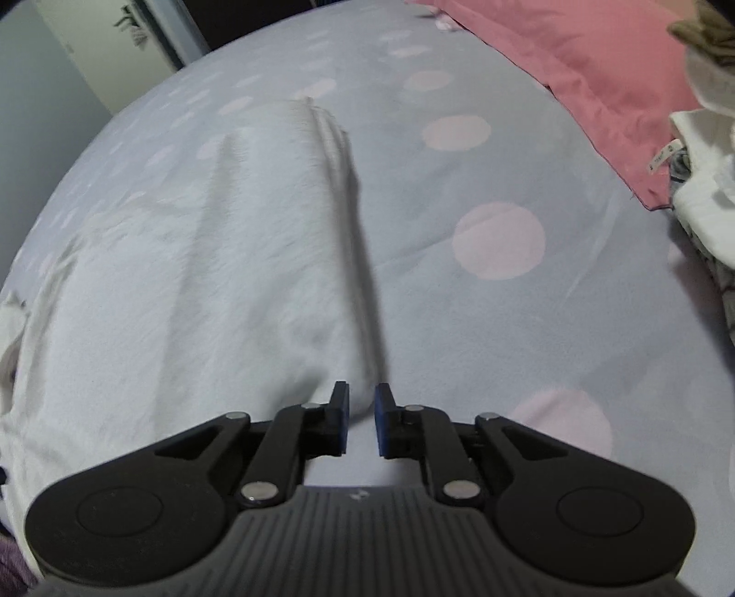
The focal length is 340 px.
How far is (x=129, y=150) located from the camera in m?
0.64

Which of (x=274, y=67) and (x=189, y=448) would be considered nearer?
(x=189, y=448)

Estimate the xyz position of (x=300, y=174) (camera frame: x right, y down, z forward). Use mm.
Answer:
(-49, -109, 261)

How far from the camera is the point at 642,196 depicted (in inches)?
7.93

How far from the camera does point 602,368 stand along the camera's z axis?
0.17 meters

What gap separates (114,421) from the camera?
24.4cm

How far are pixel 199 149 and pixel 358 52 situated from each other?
33.2 cm

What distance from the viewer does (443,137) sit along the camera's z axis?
298 mm

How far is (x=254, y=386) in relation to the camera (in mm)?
190

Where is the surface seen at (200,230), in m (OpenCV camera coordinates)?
(-0.165, -0.082, 0.322)

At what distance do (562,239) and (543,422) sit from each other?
0.423 feet

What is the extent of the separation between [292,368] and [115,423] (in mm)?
205

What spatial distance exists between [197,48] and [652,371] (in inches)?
104.45

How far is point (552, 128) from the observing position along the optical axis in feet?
0.88

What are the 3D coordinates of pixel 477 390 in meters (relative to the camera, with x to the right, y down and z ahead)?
(0.066, 0.046, 0.185)

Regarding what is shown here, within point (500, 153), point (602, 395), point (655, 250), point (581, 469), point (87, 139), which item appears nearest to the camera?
point (581, 469)

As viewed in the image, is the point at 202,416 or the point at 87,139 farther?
the point at 87,139

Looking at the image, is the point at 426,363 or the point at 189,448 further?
the point at 426,363

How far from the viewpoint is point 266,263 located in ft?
0.73

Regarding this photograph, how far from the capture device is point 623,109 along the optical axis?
22.6cm

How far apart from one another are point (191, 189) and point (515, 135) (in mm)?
381

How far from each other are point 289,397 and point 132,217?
412 millimetres

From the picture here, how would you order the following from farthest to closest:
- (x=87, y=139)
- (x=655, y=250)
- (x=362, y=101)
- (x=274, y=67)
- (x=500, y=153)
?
(x=87, y=139)
(x=274, y=67)
(x=362, y=101)
(x=500, y=153)
(x=655, y=250)
